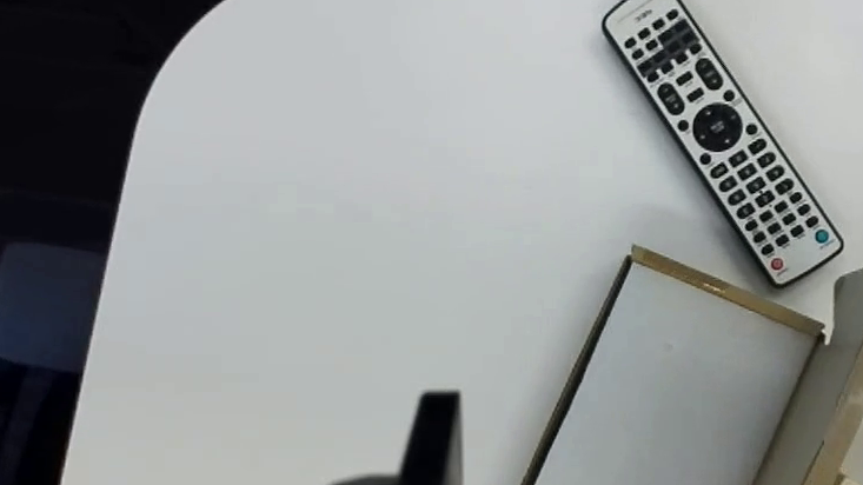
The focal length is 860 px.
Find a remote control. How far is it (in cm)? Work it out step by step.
Location: (656, 35)
Opposite edges: (687, 156), (755, 110)
Apparent size = sqrt((755 - 687)^2 + (156 - 110)^2) = 82 px
Real size: about 4.9 cm
Depth = focal length * real size / apparent size = 860 * 4.9 / 82 = 51.4 cm
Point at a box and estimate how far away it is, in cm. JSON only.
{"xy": [714, 400], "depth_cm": 50.0}
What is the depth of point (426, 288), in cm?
57.4
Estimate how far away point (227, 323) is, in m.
0.594
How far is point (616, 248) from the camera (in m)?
0.558
